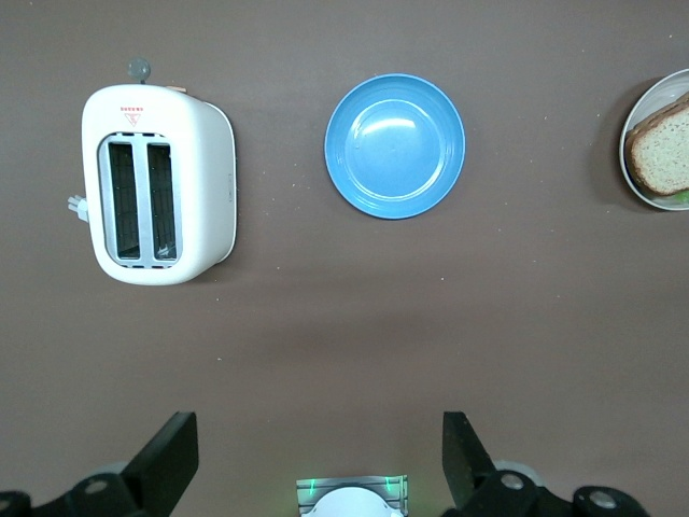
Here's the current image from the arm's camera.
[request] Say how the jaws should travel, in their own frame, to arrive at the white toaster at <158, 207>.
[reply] left: 0.210 m, then up: 0.099 m, then forward: 0.327 m
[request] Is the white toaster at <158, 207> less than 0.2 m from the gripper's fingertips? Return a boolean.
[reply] false
